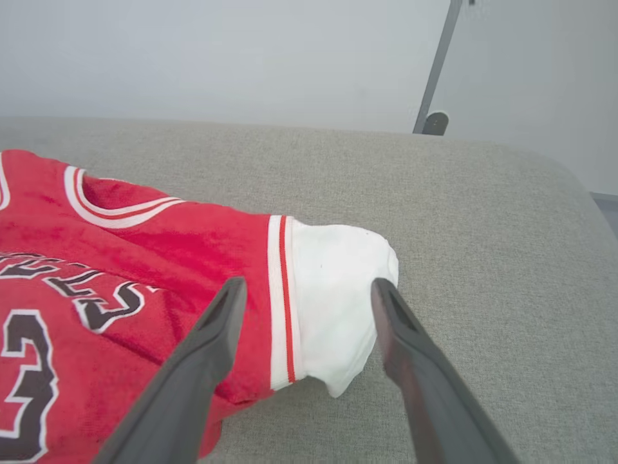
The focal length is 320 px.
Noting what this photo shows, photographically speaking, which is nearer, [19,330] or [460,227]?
[19,330]

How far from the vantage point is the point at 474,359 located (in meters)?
0.227

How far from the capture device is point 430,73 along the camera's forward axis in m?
0.503

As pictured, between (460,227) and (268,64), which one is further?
(268,64)

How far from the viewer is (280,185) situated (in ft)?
1.057

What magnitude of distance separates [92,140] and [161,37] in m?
0.225

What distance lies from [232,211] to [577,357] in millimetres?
276

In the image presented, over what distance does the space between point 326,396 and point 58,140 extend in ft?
1.357

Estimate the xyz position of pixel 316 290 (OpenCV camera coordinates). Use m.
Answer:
(0.005, 0.037, 0.204)

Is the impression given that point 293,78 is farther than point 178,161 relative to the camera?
Yes

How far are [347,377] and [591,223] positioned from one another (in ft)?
1.025

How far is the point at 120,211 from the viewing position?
0.827 feet

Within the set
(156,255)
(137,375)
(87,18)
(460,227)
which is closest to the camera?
(137,375)

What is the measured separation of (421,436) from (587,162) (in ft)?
2.717

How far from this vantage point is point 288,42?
48.3 centimetres

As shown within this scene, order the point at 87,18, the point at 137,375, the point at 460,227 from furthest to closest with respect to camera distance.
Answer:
the point at 87,18 → the point at 460,227 → the point at 137,375

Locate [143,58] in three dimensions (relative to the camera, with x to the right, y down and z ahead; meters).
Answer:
(-0.270, -0.283, 0.513)

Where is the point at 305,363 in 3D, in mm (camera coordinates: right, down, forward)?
(-2, 74, 181)

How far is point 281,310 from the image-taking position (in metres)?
0.195

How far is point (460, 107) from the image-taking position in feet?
1.971

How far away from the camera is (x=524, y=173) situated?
0.367 m

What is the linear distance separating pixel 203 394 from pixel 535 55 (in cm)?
67.6

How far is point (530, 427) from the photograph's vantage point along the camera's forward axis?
0.668 ft
